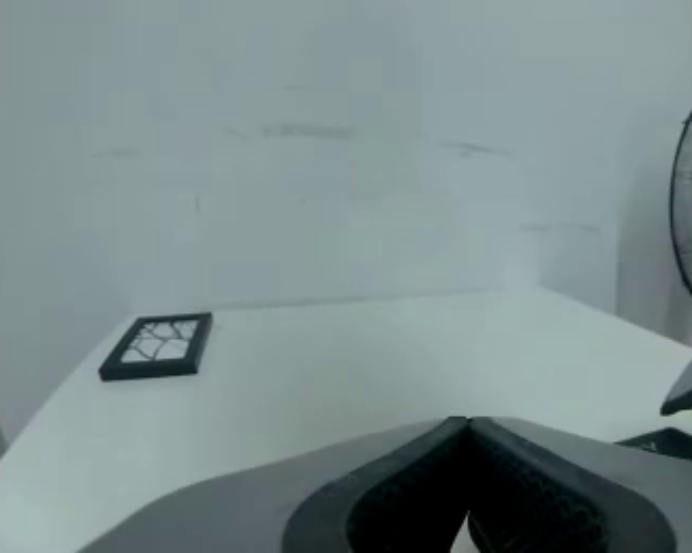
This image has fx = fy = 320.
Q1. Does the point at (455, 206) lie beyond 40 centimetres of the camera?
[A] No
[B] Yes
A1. [B]

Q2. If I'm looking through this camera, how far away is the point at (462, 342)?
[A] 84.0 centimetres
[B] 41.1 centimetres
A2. [B]

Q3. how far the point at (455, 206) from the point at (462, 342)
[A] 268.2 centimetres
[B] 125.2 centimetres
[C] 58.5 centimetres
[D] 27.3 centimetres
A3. [D]

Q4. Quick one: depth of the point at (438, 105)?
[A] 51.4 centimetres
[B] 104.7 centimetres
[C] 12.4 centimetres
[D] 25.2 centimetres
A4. [A]

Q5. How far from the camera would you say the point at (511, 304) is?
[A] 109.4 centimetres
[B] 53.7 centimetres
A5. [B]

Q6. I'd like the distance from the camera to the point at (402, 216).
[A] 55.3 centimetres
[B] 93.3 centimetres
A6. [A]

